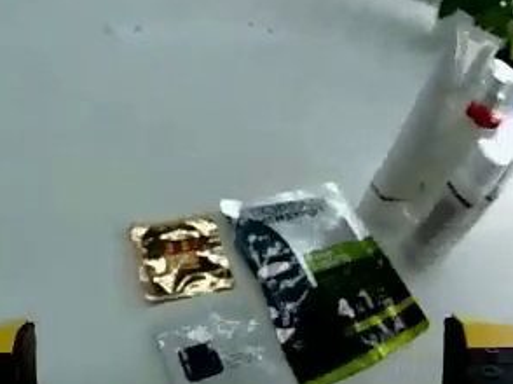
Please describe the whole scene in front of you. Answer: Several shiny packets lie on a plain, pale surface, including a gold one, a silvery one and a larger black, green and silver one. White tube- or bottle-like containers are on the right, with some green leaves in the top right corner. Yellow and black parts of my gripper show at the bottom corners.
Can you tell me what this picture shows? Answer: It shows some shiny packets and a few white containers on a pale surface, with the tips of my gripper at the bottom corners.
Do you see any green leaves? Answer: Yes, at the top right.
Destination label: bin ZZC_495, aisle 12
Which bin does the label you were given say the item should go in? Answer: Bin ZZC_495
I'm curious how wide the gold sachet at column 178, row 257 is. Use metres. No need to be exact. Answer: 0.06 m.
